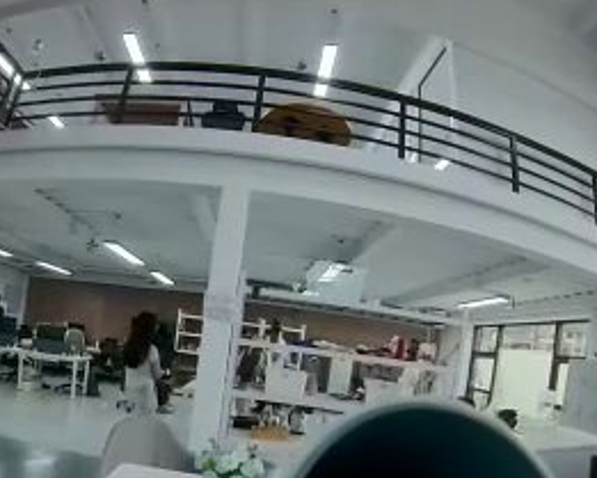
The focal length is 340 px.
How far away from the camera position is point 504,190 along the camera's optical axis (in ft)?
10.161

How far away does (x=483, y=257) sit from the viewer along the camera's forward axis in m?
4.255

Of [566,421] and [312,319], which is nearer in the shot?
[566,421]

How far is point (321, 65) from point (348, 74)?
0.629 metres

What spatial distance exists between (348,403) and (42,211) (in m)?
4.301

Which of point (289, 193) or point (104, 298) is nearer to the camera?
point (289, 193)

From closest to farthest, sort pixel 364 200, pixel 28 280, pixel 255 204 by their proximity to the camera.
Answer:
1. pixel 364 200
2. pixel 255 204
3. pixel 28 280

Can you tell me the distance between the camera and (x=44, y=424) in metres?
3.003

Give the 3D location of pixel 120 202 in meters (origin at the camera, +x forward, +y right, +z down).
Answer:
(3.884, -2.076, -0.522)

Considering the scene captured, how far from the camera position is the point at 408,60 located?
18.011 ft

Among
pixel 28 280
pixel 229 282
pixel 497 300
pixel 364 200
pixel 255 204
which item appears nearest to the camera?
pixel 229 282

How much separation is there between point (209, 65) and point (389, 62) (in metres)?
3.392

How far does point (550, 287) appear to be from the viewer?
474.5 centimetres

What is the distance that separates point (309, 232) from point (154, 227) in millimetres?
2107

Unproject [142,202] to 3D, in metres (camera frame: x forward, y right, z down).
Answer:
(3.847, -1.761, -0.488)

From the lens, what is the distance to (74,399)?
4366 millimetres

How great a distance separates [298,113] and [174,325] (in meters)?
4.354

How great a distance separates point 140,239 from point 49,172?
2.384 meters

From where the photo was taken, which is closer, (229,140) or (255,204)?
(229,140)

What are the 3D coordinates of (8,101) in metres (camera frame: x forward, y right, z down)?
(3.011, -2.926, -1.678)

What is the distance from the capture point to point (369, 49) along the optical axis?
550.0 centimetres

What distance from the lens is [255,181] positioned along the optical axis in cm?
289.2

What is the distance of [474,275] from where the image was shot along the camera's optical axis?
4879mm
